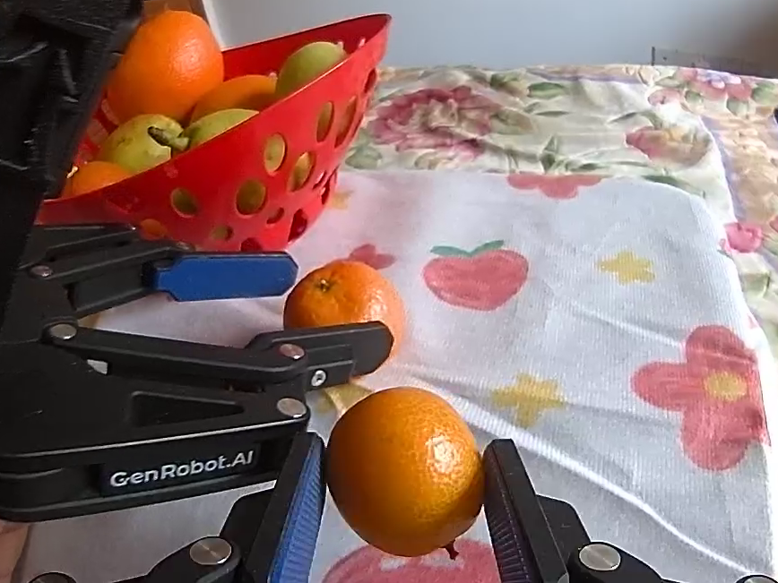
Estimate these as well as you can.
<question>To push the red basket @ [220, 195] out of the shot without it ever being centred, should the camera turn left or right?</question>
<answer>right</answer>
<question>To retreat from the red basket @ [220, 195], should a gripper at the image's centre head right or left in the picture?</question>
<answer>right</answer>
